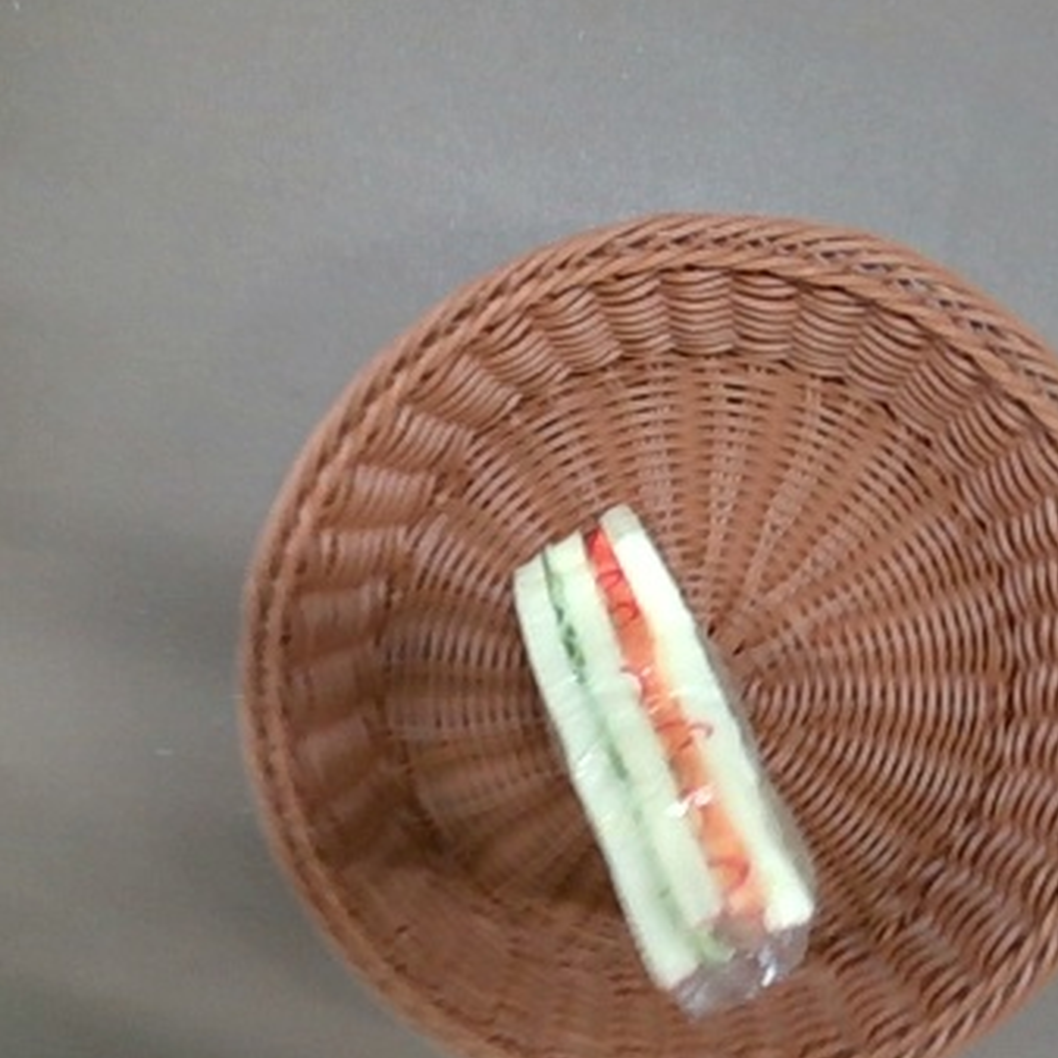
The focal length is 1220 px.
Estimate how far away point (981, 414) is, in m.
0.372
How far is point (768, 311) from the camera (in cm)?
37.2
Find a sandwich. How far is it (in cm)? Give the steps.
Pixel: (662, 765)
Edge pixels: (581, 799), (747, 725)
Size in pixels = sqrt((747 - 581)**2 + (799 - 725)**2) = 182 px
Actual size ~ 5.2 cm
Depth = focal length * actual size / size in pixels = 1220 * 5.2 / 182 = 34.9 cm
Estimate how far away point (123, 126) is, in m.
0.400
